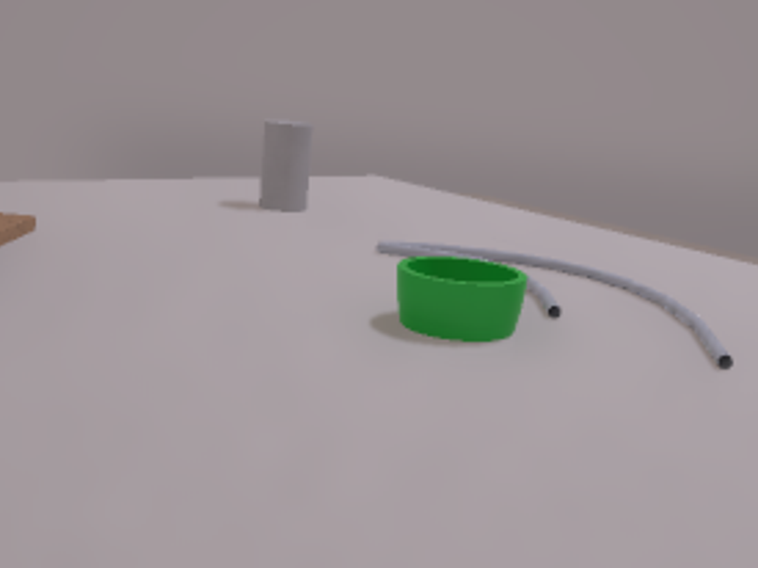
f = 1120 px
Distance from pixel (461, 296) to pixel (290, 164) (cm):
30.8
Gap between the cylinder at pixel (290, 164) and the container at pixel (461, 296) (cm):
25.4
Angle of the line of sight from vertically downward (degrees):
77
